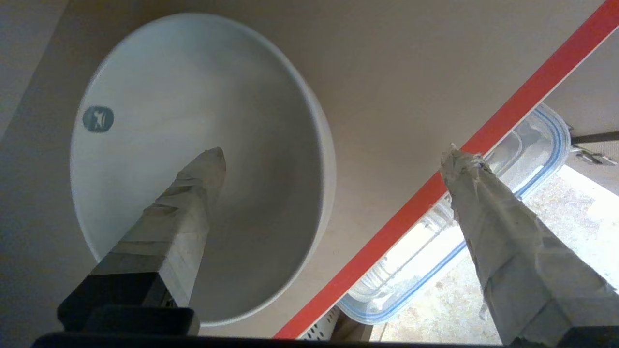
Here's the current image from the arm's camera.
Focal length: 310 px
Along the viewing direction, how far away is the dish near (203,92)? Approx. 13.6 cm
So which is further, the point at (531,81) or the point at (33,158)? The point at (33,158)
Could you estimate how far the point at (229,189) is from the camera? Approx. 15.8 cm
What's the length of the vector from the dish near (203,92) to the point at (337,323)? Approx. 50.2 cm
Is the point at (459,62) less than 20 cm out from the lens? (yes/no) Yes
